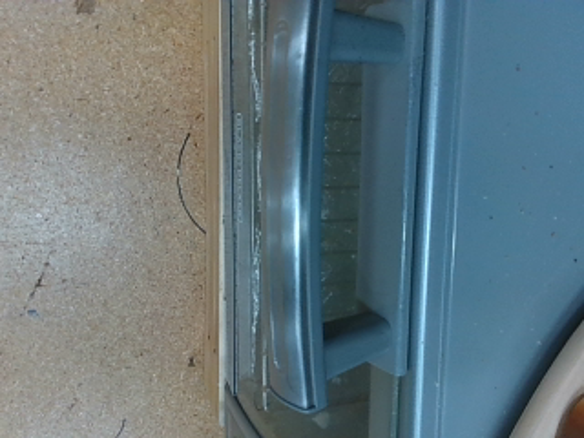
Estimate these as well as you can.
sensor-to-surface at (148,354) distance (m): 0.422
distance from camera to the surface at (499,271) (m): 0.203
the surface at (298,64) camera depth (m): 0.156
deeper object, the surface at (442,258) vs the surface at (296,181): surface at (442,258)
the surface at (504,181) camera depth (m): 0.197
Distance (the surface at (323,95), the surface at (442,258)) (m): 0.075
